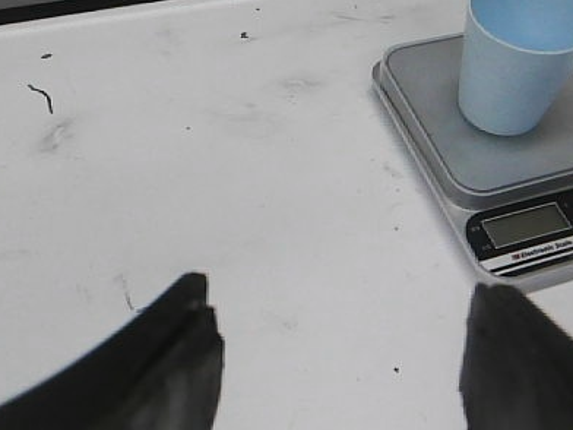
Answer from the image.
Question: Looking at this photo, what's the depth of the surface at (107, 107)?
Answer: 52.0cm.

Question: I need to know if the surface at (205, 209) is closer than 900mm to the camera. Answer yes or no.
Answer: Yes.

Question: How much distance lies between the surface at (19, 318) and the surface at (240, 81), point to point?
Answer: 22.6cm.

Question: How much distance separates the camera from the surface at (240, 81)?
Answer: 53.9cm.

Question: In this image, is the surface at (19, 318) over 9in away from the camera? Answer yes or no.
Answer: Yes.

